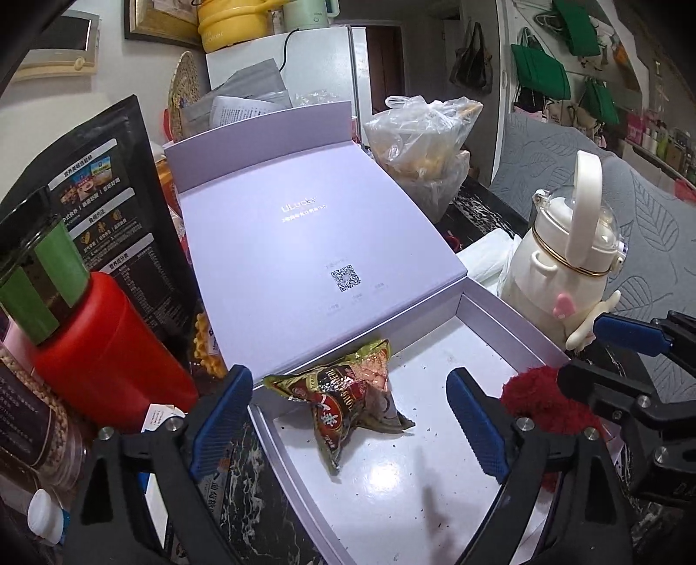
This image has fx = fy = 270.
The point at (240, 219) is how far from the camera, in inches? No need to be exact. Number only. 9
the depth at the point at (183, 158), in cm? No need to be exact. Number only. 21
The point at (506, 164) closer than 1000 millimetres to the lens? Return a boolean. True
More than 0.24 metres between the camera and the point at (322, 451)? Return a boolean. False
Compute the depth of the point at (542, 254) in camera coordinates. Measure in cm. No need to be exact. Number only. 16
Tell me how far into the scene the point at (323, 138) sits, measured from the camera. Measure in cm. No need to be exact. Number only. 28
